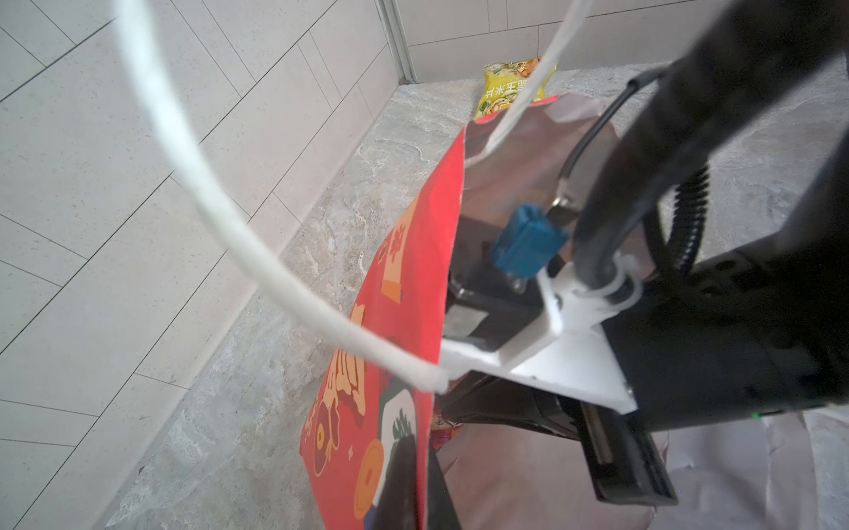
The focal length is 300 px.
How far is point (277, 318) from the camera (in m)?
0.48
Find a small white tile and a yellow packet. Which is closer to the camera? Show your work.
Small white tile: at (78, 495), depth ≈ 39.1 cm
Yellow packet: at (505, 76), depth ≈ 54.7 cm
Comparison: 39.1 < 54.7
Closer: small white tile
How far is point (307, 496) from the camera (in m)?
0.33
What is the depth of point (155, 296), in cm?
43.0
